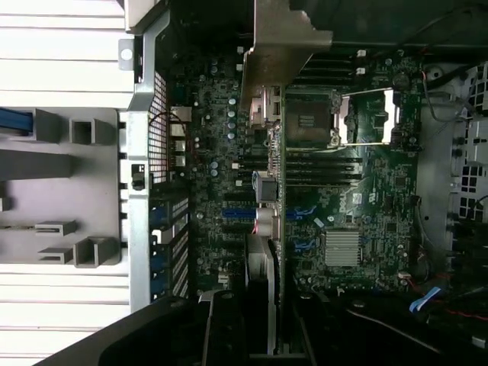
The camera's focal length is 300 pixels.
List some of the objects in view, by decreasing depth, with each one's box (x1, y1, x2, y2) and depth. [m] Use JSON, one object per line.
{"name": "green motherboard", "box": [287, 94, 421, 290], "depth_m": 0.379}
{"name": "silver heat sink", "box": [324, 230, 361, 267], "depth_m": 0.378}
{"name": "blue plastic part", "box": [222, 208, 303, 220], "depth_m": 0.377}
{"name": "blue plastic part", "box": [294, 239, 316, 252], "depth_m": 0.376}
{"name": "blue plastic part", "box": [409, 287, 441, 313], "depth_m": 0.293}
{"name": "blue plastic part", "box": [150, 274, 168, 294], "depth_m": 0.268}
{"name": "blue plastic part", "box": [149, 207, 167, 227], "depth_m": 0.264}
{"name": "blue plastic part", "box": [149, 254, 166, 271], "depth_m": 0.263}

